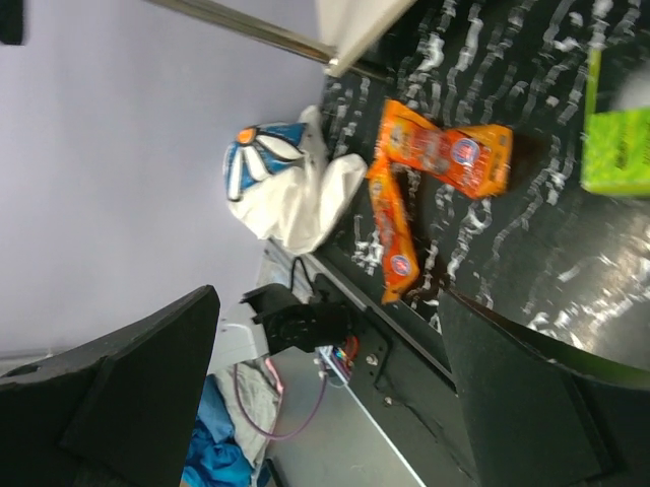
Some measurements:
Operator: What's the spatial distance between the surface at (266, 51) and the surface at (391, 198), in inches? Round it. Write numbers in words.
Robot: fourteen inches
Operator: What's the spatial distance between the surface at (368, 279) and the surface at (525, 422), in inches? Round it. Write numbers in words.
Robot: nineteen inches
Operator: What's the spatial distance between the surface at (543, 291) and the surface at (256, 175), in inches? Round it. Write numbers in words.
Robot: seventeen inches
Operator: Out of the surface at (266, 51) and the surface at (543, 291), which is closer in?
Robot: the surface at (543, 291)
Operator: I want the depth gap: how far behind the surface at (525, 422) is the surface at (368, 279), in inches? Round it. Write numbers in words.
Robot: nineteen inches
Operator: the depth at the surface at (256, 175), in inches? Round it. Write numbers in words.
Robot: twenty-five inches
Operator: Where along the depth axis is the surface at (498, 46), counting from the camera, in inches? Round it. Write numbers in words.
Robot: sixteen inches
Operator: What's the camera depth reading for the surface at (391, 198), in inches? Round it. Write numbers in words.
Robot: nineteen inches
